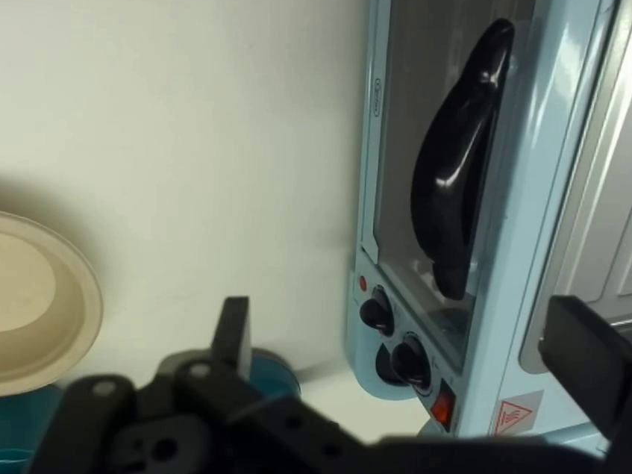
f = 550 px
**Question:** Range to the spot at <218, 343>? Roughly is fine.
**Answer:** Around 13 centimeters

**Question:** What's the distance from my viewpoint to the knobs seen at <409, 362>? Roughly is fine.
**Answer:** Around 37 centimeters

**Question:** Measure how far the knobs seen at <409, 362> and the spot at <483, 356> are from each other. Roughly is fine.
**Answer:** Around 9 centimeters

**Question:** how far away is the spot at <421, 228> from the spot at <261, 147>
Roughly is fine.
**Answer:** Around 18 centimeters

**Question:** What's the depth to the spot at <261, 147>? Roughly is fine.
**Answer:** Around 41 centimeters

